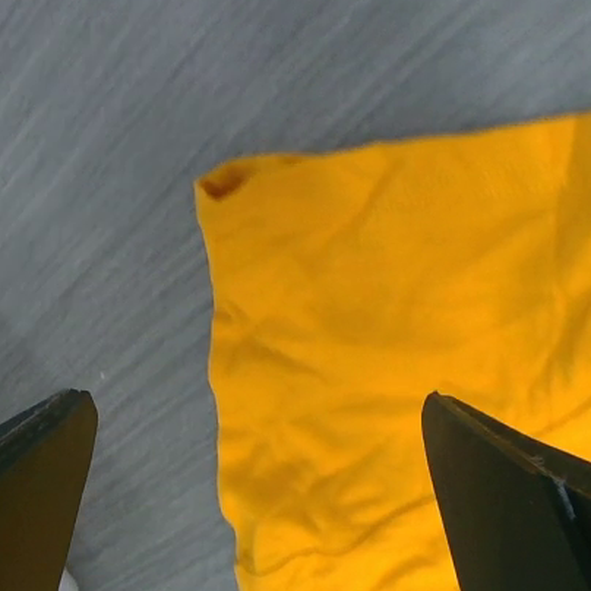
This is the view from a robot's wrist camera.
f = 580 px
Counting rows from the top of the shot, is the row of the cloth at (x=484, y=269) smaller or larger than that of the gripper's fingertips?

smaller

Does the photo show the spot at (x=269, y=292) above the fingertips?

yes

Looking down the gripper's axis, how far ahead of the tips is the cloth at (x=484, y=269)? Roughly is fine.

6 cm

